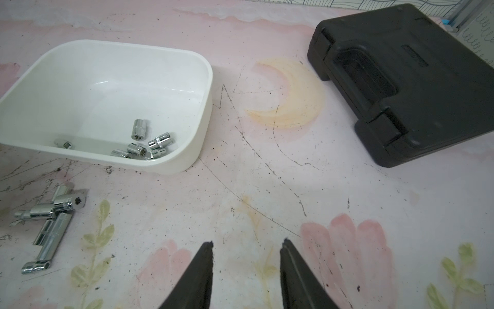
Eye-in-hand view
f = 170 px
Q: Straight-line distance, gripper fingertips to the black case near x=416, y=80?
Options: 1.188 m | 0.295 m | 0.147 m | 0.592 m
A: 0.295 m
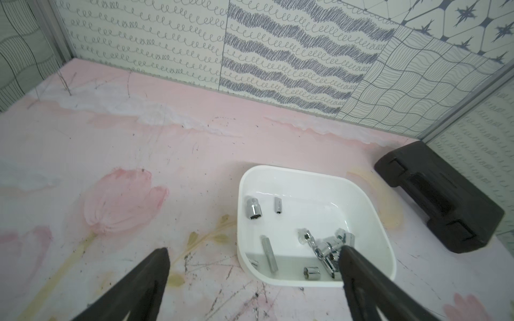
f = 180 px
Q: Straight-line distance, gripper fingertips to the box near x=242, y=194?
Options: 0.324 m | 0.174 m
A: 0.174 m
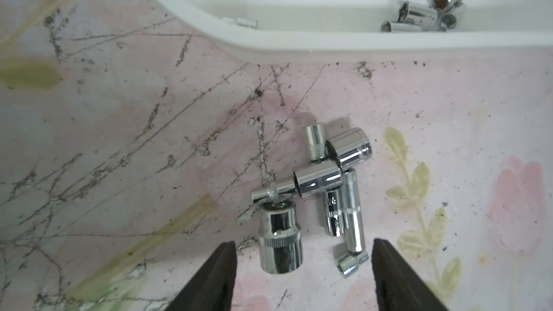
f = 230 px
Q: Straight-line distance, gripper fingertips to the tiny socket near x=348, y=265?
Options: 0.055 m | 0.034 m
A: 0.055 m
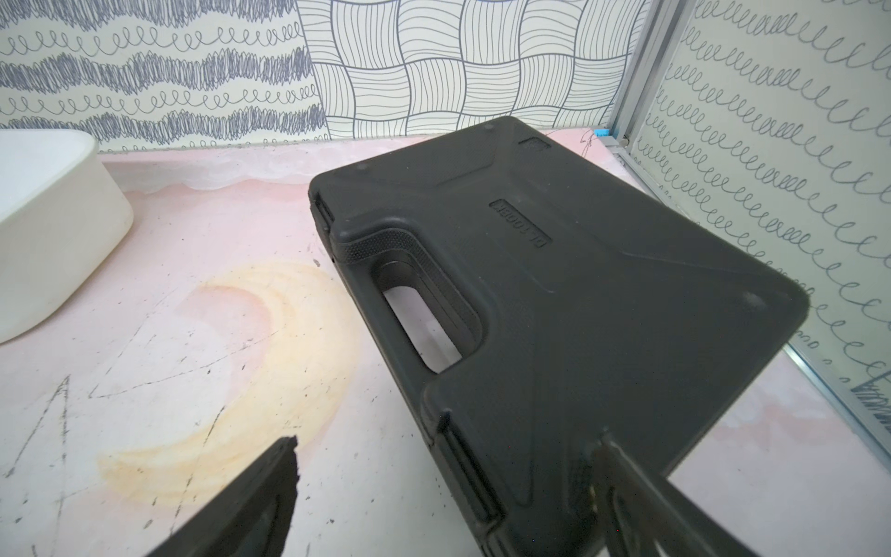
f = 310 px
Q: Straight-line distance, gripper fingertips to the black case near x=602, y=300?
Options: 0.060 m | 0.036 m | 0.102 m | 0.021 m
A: 0.102 m
